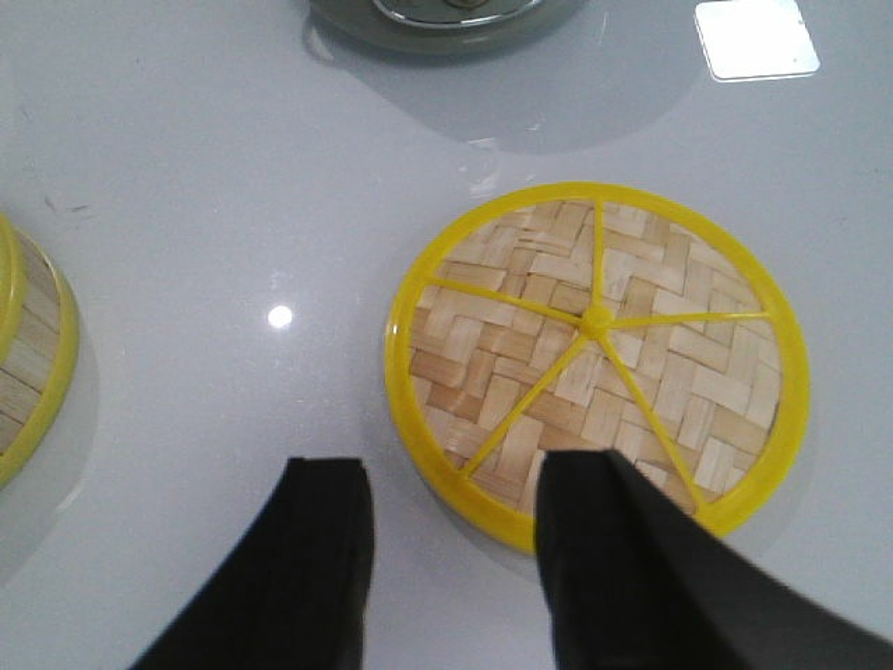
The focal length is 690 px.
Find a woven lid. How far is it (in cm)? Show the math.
Pixel: (578, 314)
Edge pixels: (387, 382), (801, 343)
Size in pixels = sqrt((801 - 387)**2 + (382 - 343)**2) = 416 px
Physical size ~ 21.8 cm
Distance = focal length * physical size / size in pixels = 690 * 21.8 / 416 = 36.2 cm
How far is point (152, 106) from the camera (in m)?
0.493
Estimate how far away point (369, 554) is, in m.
0.104
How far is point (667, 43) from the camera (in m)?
0.497
